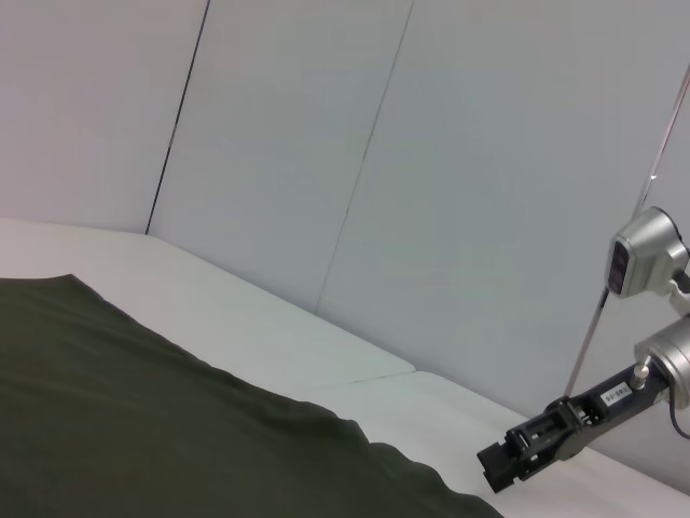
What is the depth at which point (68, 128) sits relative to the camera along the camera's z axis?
0.954m

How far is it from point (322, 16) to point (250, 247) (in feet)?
1.180

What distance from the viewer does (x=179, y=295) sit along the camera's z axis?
0.815m

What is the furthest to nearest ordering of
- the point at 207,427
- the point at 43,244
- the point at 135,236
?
1. the point at 135,236
2. the point at 43,244
3. the point at 207,427

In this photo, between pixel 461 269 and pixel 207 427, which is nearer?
pixel 207 427

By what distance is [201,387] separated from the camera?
54.3 cm

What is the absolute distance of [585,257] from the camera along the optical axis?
2.478ft

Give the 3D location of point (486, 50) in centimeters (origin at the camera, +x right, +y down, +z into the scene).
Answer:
(18.7, -26.6, 83.0)

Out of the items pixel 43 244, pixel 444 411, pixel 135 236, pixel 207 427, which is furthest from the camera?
pixel 135 236

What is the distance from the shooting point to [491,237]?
2.681ft

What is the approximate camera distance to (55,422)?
1.390ft

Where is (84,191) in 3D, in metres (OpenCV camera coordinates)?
(-0.385, -0.107, 1.006)

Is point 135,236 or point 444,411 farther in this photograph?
point 135,236

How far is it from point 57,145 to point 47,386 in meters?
0.579

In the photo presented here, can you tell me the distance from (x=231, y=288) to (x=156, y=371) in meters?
0.391

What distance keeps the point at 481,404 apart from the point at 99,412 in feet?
1.505

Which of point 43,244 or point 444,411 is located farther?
point 43,244

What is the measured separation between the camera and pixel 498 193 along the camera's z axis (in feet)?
2.671

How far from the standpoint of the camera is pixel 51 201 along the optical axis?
96.8cm

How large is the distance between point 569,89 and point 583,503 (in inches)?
18.20

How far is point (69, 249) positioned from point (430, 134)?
496 millimetres

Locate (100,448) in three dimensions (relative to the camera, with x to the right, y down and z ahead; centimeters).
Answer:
(-14.6, 11.5, 40.9)

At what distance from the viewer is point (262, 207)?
3.329 ft
